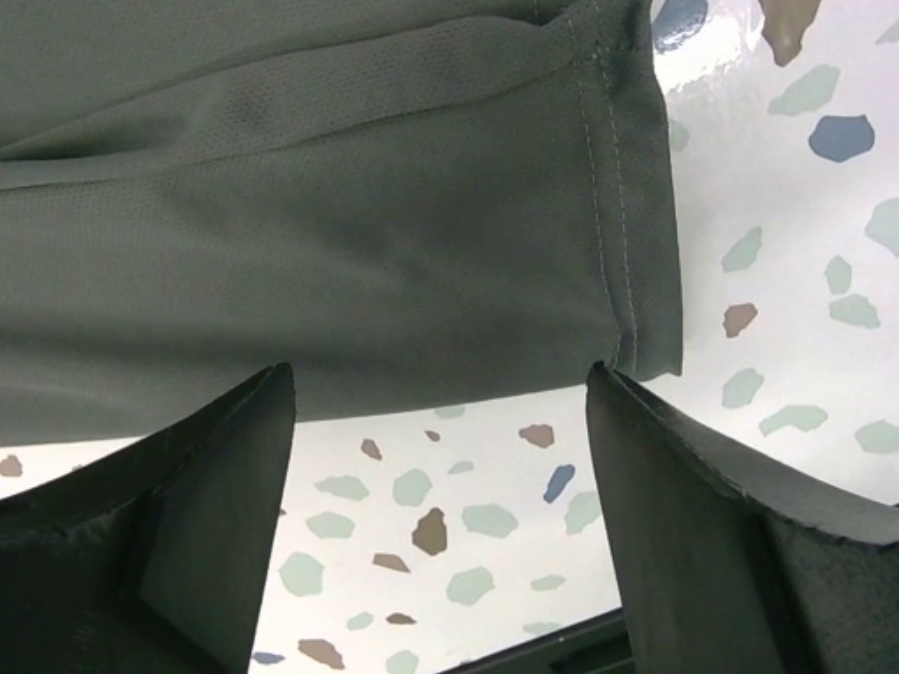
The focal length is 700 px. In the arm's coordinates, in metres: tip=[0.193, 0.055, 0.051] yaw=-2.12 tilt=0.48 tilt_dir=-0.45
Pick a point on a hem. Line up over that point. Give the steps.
Hem: pixel (625, 185)
Going straight down, the gripper lands at: (448, 301)
Error right in the picture ≈ 0.043 m
Error up in the picture ≈ 0.035 m
Picture right, in the arm's axes = (cos(yaw), sin(yaw)) = (cos(-2.12), sin(-2.12)) = (-0.522, -0.853)
Picture up, in the arm's axes = (-sin(yaw), cos(yaw)) = (0.853, -0.522)
Move = error right · picture right + error up · picture up = 0.043 · (-0.522, -0.853) + 0.035 · (0.853, -0.522) = (0.007, -0.055) m
New position = tip + move = (0.193, 0.055) + (0.007, -0.055) = (0.200, 0.000) m
Length of the move = √(0.007² + (-0.055)²) = 0.055 m
Lined up already (within 0.02 m)? 0.055 ≥ 0.02, so no
